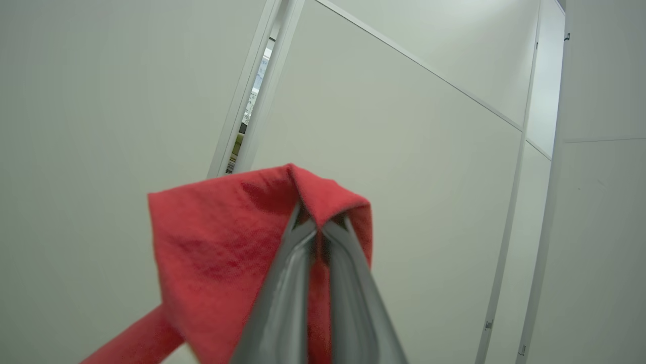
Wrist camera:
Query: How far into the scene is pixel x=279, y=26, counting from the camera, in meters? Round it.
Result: 0.54 meters.
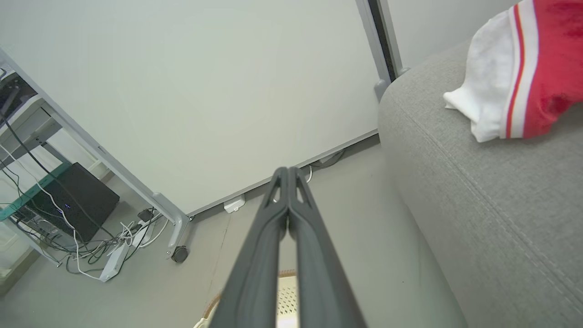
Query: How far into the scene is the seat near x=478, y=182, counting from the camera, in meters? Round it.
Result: 0.21 meters.
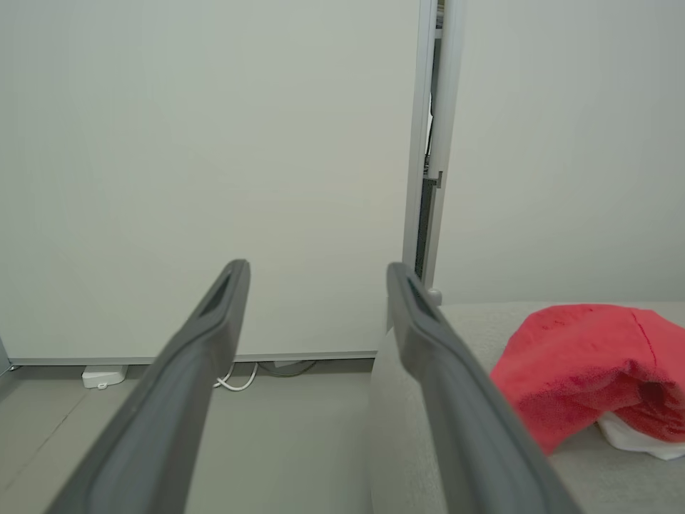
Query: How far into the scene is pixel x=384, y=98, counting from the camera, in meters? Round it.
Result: 0.63 meters.
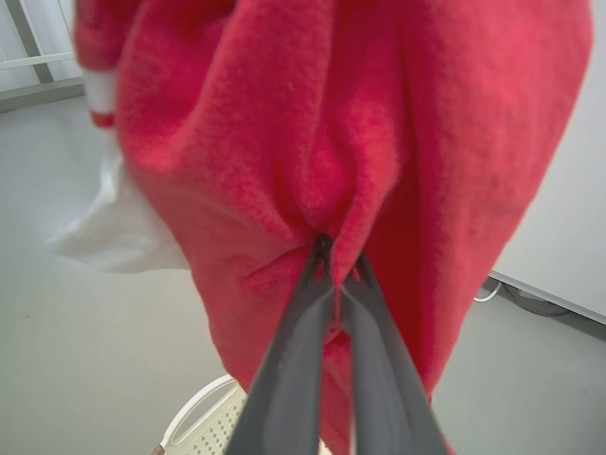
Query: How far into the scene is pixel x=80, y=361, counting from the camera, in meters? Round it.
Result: 0.63 meters.
